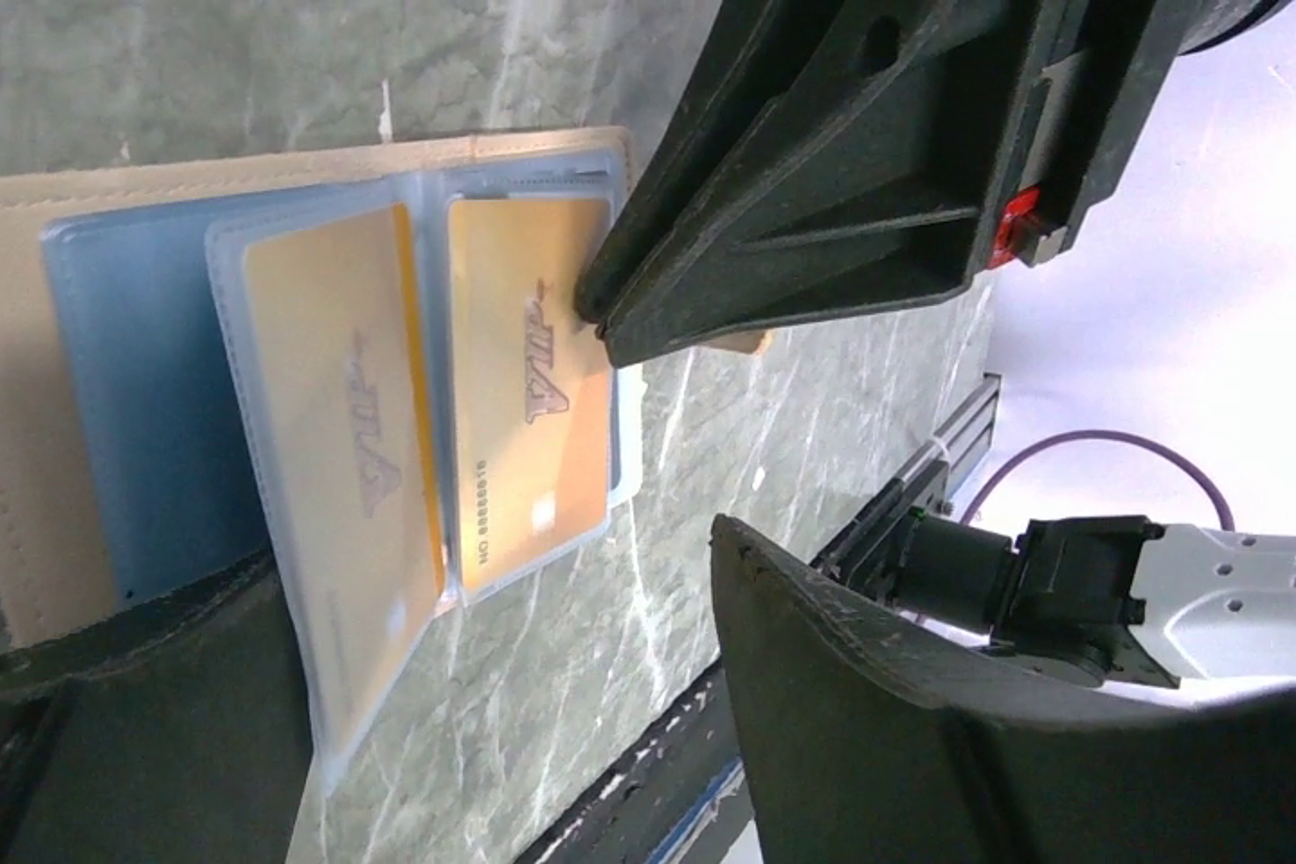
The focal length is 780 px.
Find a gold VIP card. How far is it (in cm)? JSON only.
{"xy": [526, 351], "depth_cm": 17.6}
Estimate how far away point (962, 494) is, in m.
0.650
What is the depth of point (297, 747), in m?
0.118
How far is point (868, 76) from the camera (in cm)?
12.9
